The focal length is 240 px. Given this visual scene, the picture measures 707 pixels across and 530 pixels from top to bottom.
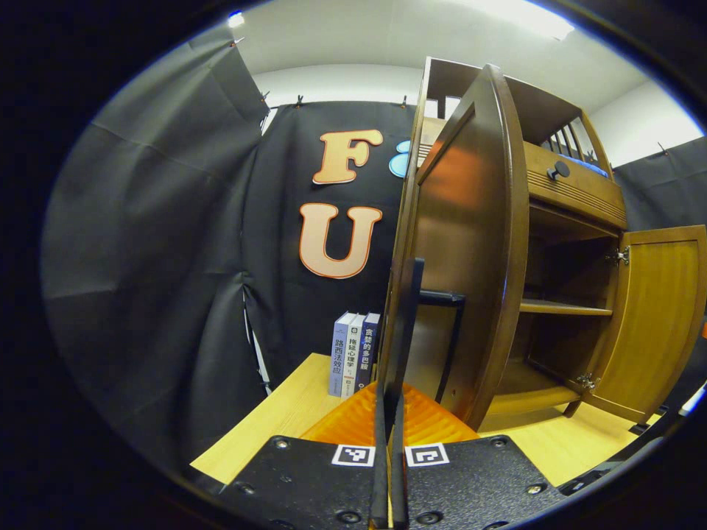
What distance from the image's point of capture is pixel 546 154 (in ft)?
1.020

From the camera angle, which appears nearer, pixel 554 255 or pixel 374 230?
pixel 554 255

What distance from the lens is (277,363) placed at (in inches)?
38.25

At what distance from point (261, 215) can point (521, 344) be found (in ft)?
3.811

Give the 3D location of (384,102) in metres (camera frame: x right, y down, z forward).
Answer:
(0.112, -0.921, 0.907)

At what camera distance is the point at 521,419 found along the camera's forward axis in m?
0.342

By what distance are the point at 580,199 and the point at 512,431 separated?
63.3 centimetres

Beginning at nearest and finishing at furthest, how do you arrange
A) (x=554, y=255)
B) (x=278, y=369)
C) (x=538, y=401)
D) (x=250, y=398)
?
(x=538, y=401) → (x=554, y=255) → (x=250, y=398) → (x=278, y=369)

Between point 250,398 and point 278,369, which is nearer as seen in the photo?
point 250,398

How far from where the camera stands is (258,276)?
36.25 inches

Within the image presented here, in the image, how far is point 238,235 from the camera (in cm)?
87.9

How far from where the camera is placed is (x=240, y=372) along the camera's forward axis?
806 millimetres

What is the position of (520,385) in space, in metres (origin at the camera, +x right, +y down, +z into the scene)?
(0.470, 0.406, 0.474)

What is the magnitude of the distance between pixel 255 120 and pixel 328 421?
1.243 m

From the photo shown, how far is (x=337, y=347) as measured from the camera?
1.832ft

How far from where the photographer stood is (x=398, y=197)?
2.860 ft

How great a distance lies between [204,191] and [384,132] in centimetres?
77.7

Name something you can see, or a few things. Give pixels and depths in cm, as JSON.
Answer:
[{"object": "light wooden table", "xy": [274, 419], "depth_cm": 37.9}]
